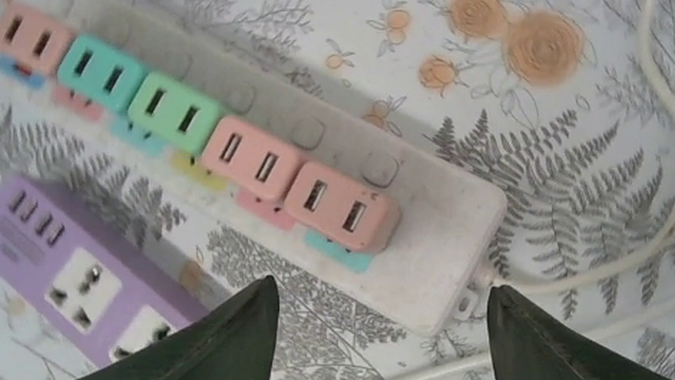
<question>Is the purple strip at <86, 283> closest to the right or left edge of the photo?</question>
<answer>left</answer>
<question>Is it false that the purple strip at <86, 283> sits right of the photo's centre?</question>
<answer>yes</answer>
